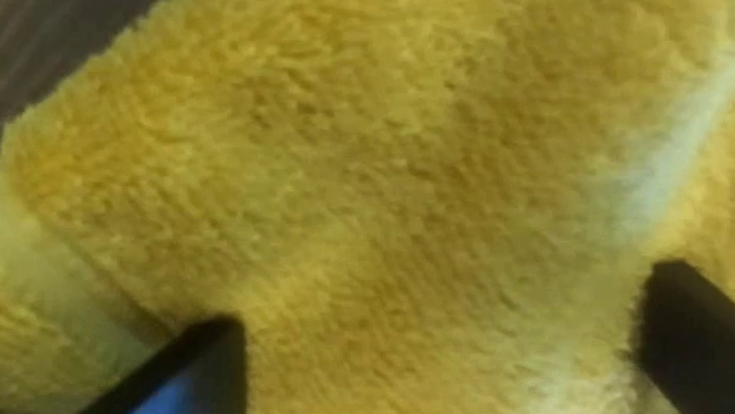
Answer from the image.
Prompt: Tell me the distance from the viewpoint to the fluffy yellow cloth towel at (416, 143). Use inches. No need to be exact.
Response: 5in

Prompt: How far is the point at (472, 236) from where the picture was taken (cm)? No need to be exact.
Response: 14cm

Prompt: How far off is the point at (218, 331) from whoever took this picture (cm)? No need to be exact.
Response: 13cm

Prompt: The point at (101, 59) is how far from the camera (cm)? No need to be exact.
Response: 12cm

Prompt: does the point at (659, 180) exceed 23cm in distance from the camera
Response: No

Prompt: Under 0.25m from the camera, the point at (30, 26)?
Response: Yes

